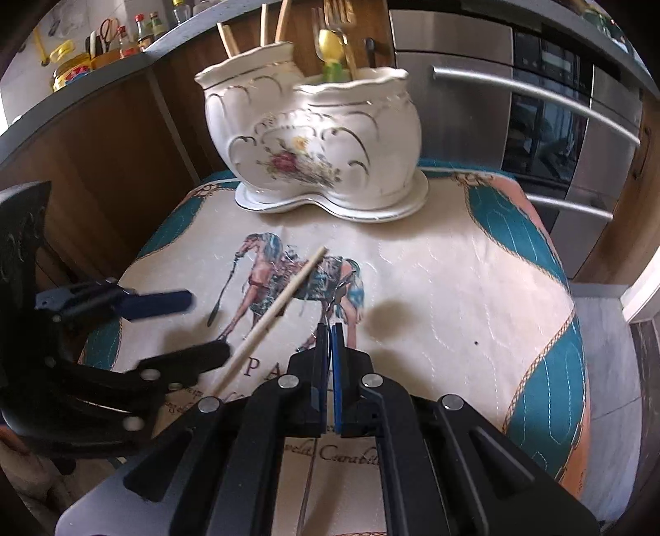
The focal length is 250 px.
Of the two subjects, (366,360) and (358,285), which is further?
(358,285)

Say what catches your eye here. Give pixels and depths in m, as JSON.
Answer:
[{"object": "horse-print cloth", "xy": [433, 280], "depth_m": 0.161}, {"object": "wooden chopstick", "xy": [272, 318], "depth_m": 0.167}]

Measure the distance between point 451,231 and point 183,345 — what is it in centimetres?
22.6

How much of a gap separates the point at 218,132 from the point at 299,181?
0.079 meters

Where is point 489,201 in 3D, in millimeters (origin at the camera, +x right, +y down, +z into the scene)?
(155, -66, 199)

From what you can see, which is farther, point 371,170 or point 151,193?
point 151,193

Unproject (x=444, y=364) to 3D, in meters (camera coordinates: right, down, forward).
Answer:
(0.065, 0.052, 0.124)

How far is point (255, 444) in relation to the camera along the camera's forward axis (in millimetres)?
53

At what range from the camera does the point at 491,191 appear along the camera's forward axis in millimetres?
208

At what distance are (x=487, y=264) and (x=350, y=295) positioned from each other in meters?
0.104

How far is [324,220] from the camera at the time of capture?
0.725 ft

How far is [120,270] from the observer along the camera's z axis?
0.362 metres

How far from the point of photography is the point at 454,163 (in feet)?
0.816

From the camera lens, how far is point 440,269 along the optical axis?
166 millimetres

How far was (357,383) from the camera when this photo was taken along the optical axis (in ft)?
0.265

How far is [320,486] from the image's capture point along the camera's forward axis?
0.094m

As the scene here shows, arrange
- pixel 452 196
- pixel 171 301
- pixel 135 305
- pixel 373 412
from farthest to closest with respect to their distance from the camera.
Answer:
1. pixel 452 196
2. pixel 171 301
3. pixel 135 305
4. pixel 373 412
